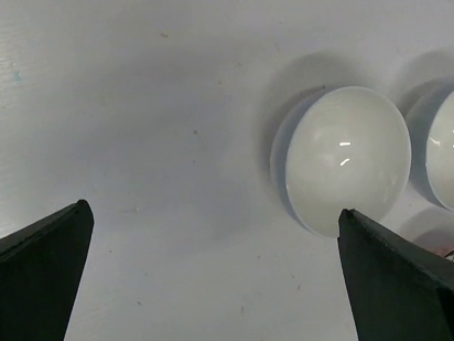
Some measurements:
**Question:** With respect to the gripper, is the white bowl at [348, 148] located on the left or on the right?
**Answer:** Going by the photo, right.

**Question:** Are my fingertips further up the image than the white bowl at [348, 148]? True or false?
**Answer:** False.

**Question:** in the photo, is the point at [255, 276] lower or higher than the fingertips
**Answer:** In the photo, the point at [255, 276] appears lower than the fingertips.

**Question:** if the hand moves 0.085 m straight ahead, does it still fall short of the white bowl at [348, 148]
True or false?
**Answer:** true

